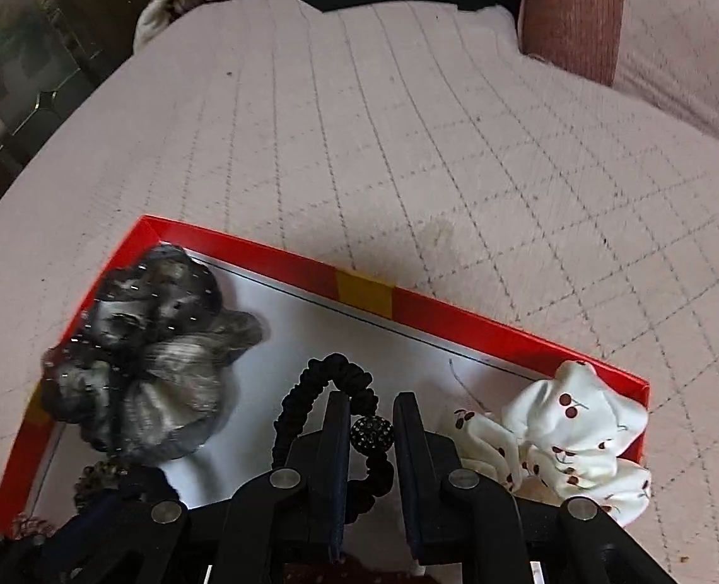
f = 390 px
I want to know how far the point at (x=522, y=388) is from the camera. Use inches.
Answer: Approximately 5.7 in.
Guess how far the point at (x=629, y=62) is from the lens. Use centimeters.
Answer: I'd estimate 24.1 cm.
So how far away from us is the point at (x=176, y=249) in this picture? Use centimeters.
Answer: The depth is 15.2 cm.
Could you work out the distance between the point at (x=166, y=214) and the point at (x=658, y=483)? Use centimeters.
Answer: Around 32.1 cm.
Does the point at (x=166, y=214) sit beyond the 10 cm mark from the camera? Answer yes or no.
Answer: yes
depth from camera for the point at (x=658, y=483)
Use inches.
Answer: 4.6 in from the camera.
